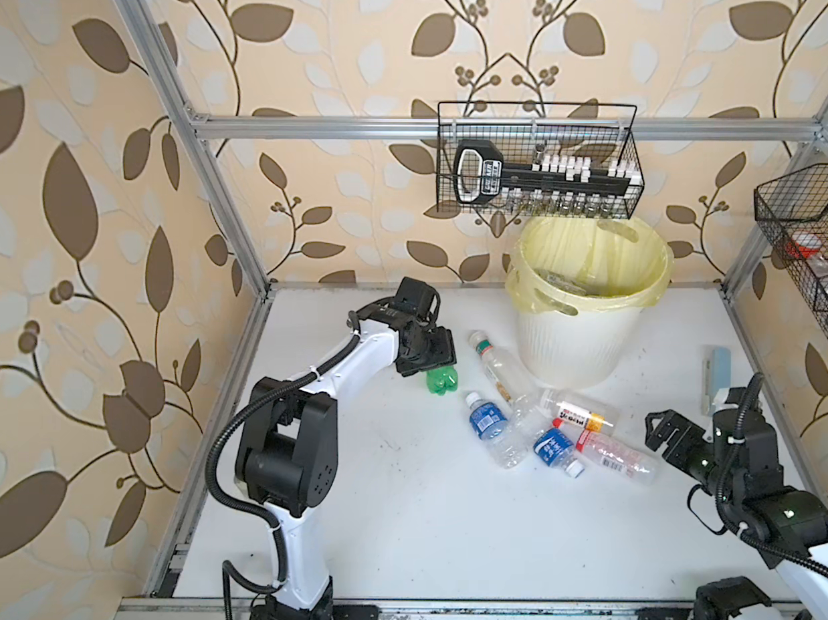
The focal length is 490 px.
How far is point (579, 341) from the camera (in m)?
0.91
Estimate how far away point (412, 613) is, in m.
0.78
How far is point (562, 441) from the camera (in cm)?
89.6
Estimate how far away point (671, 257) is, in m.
0.85
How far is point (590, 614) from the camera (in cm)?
78.0
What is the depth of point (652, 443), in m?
0.72
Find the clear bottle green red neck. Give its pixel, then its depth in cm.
(517, 387), 103.5 cm
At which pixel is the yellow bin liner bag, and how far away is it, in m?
(585, 264), 1.053 m
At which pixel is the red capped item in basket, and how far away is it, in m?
(803, 244), 0.816 m
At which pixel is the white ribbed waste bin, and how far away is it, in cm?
(592, 349), 91.1 cm
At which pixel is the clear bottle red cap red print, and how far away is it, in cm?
(614, 455), 88.1 cm
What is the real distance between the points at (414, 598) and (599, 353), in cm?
53.0
